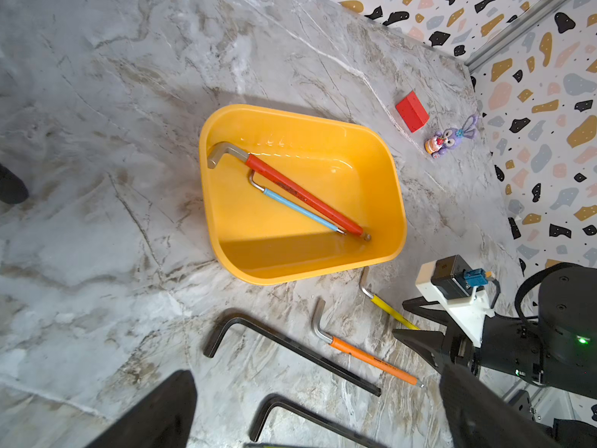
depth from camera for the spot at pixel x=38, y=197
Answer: ~22.5 centimeters
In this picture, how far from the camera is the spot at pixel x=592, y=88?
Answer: ~50.5 centimeters
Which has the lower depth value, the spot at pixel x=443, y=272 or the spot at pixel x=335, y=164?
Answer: the spot at pixel x=443, y=272
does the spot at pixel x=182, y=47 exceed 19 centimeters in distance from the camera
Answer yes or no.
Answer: yes
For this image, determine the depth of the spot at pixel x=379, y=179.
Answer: ~34.7 centimeters
